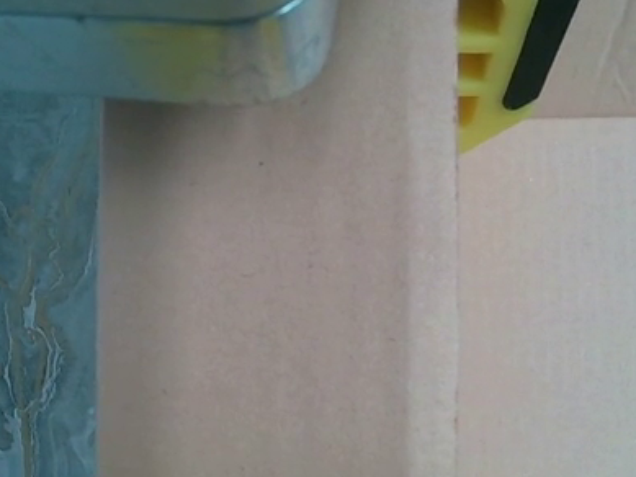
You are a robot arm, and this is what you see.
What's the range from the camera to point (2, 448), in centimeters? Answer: approx. 16.4 centimeters
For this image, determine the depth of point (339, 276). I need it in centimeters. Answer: approx. 6.1 centimeters
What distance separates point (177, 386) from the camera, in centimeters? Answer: approx. 6.1 centimeters
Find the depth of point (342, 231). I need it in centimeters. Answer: approx. 6.1 centimeters
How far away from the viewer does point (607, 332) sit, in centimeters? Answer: approx. 16.8 centimeters
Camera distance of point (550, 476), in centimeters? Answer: approx. 16.2 centimeters
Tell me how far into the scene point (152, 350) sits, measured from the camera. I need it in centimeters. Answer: approx. 6.1 centimeters
